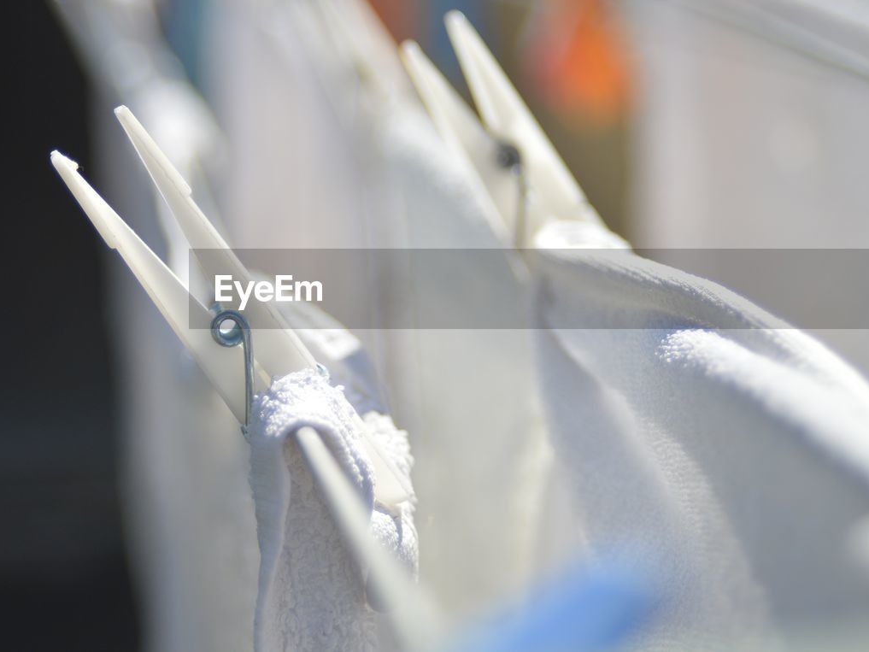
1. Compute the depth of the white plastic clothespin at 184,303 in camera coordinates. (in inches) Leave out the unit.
7.6
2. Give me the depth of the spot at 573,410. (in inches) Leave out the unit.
8.7
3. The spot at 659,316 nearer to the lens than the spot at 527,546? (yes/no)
Yes.
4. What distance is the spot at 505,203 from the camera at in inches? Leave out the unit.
10.0
